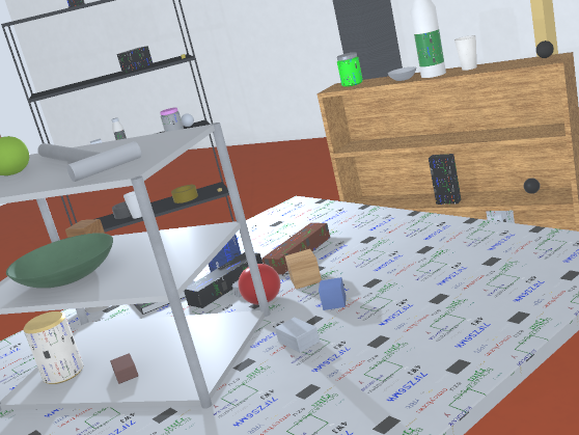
Query: Is the surface at x=422, y=301 at a shallower depth than the surface at x=290, y=245? Reply YES or NO.
Result: YES
Query: Along the viewing direction, how far away is the block seen at x=303, y=269?
Result: 1.48 m
Query: what is distance of the surface at x=378, y=418 to the camera
Result: 1.02 m
Query: Which lies at the greater depth: the box seen at x=296, y=244 or the surface at x=12, y=297?
Result: The box seen at x=296, y=244
Query: Tell me the distance from the viewpoint to the surface at x=58, y=344.
Result: 1.30 m
Query: depth check: the surface at x=236, y=291 vs the surface at x=481, y=368, which is farther
Result: The surface at x=236, y=291
Query: What's the distance between the surface at x=422, y=301 and the box seen at x=296, y=244?
Result: 0.39 m
